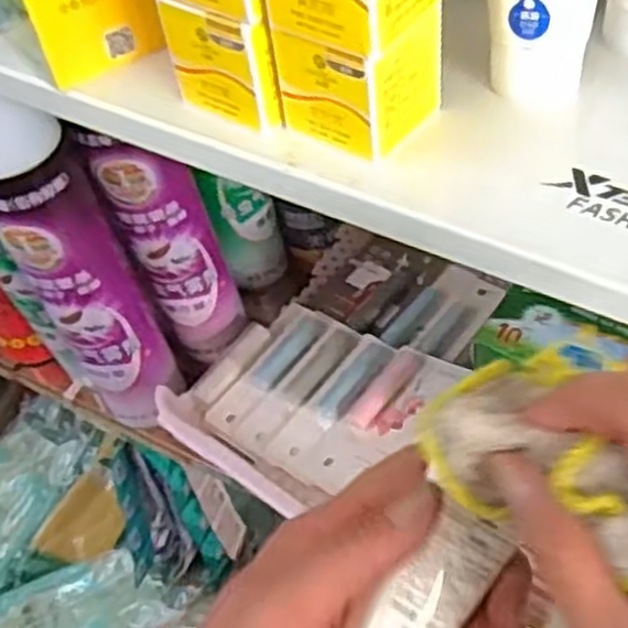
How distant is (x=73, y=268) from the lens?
58.4 centimetres

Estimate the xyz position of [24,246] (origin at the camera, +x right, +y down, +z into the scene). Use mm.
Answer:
(-179, -43, 565)

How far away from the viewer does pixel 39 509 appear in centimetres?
121.0

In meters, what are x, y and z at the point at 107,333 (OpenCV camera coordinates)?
(-0.146, 0.014, 0.640)

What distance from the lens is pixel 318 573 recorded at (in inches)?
10.30

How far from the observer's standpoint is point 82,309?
61.4 cm

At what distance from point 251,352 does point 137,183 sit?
17.7cm

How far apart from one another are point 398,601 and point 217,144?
0.227 meters

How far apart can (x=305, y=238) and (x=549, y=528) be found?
595 millimetres

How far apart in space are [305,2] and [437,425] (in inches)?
6.74

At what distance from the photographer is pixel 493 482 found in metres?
0.240

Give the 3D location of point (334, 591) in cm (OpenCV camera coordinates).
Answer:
(0.7, 8.4, 26.2)

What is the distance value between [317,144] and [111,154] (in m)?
0.243

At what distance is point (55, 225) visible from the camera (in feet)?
1.831

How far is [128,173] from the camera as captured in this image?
1.920ft

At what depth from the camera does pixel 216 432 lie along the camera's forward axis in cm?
68.7

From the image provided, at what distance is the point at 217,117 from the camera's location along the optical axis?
397 mm

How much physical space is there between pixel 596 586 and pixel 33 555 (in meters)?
1.082
